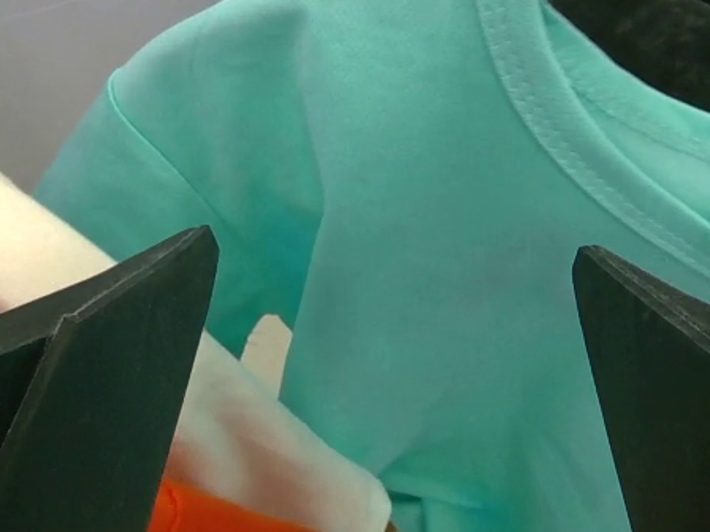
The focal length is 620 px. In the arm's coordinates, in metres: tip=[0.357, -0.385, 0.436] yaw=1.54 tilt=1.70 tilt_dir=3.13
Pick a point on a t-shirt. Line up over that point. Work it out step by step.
T-shirt: pixel (480, 265)
Going straight down, the gripper lands at: (349, 477)
Error right in the image ≈ 0.031 m
Error up in the image ≈ 0.028 m
Image right, in the arm's axes = (cos(yaw), sin(yaw)) = (cos(1.54), sin(1.54)) = (0.031, 1.000)
Image up, in the arm's axes = (-sin(yaw), cos(yaw)) = (-1.000, 0.031)
Move = error right · image right + error up · image up = 0.031 · (0.031, 1.000) + 0.028 · (-1.000, 0.031) = (-0.027, 0.032) m
Target = tip + move = (0.357, -0.385) + (-0.027, 0.032) = (0.330, -0.353) m
Length of the move = √((-0.027)² + 0.032²) = 0.042 m
Lined up before moving (within 0.02 m)? 0.042 ≥ 0.02, so no
